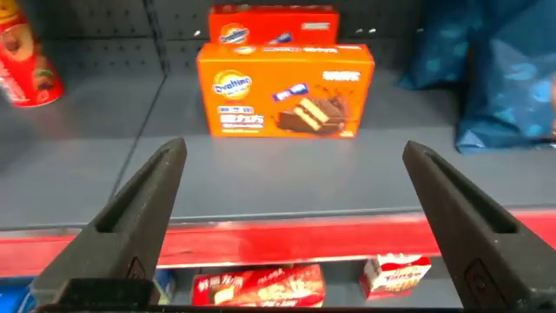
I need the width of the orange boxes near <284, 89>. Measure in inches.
4.0 inches.

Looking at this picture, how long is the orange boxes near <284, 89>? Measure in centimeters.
17.2 centimeters.

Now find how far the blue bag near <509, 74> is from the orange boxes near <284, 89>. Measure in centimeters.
24.0 centimeters.

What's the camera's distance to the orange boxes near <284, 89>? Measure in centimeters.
29.9 centimeters.

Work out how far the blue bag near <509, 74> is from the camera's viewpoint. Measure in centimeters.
30.3 centimeters.

